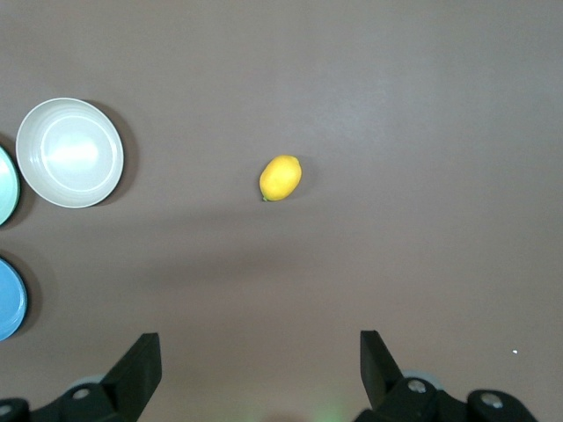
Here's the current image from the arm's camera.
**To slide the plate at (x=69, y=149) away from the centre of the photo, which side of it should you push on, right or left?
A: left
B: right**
B: right

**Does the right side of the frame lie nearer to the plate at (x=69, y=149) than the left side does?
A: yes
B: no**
B: no

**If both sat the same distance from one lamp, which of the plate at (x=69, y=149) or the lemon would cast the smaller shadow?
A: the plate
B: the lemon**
B: the lemon

